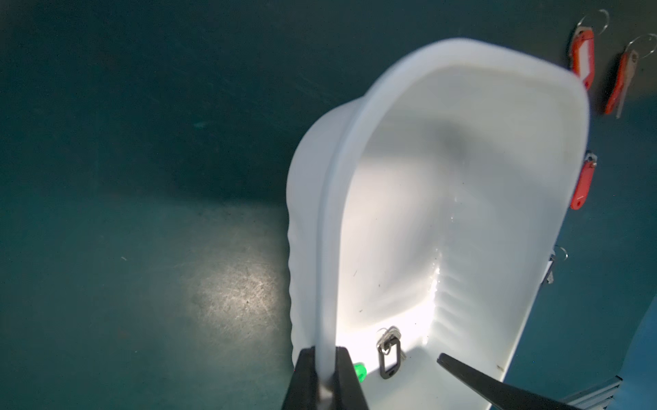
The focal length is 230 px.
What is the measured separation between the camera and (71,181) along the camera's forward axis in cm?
11.3

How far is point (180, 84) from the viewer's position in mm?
115

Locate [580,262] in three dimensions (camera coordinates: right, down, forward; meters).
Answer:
(0.326, 0.055, 0.292)

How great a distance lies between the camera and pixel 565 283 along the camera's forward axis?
0.30 m

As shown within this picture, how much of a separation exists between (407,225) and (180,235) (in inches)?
6.01

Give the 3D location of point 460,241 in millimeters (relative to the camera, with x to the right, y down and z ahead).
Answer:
(109, 20, 185)

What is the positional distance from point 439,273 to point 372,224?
91mm

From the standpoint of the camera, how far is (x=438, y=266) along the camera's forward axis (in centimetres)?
20.1

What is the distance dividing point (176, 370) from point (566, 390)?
2.070 ft

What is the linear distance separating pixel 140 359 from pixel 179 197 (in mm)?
107

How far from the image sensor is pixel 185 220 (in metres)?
0.13

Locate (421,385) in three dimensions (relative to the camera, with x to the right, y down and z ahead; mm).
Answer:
(90, 147, 212)

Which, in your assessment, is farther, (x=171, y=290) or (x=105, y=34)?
(x=171, y=290)

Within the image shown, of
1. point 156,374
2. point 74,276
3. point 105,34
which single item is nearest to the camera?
point 105,34

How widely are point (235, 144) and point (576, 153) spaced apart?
0.595 feet

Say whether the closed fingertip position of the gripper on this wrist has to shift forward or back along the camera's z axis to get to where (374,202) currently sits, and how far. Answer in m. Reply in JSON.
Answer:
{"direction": "forward", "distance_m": 0.057}

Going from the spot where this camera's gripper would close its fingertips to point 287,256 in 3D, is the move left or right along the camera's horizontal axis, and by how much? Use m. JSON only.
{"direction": "left", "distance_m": 0.026}

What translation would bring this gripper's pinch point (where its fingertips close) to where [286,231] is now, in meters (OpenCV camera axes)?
(-0.026, -0.040, 0.060)

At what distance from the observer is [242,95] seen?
0.410ft

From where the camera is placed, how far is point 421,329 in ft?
0.72

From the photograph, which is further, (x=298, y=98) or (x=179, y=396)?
(x=179, y=396)

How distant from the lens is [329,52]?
5.20 inches

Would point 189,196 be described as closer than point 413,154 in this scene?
Yes

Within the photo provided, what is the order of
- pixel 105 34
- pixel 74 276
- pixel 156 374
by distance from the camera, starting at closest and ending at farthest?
1. pixel 105 34
2. pixel 74 276
3. pixel 156 374

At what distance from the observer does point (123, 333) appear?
0.14 m

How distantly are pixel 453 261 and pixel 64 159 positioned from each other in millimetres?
255

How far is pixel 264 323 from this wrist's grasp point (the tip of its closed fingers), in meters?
0.09
